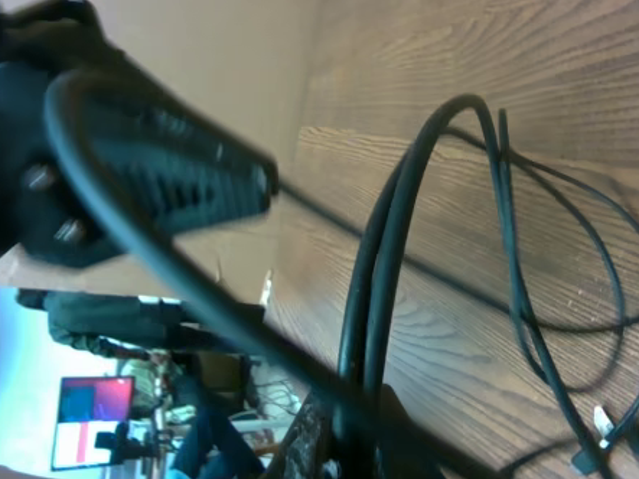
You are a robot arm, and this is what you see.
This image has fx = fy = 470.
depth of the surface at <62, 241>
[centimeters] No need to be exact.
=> 15
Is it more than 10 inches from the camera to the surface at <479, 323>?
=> Yes
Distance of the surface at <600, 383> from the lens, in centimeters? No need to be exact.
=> 27
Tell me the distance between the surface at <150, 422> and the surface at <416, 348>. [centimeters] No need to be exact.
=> 257
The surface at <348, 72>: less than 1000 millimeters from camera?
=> Yes
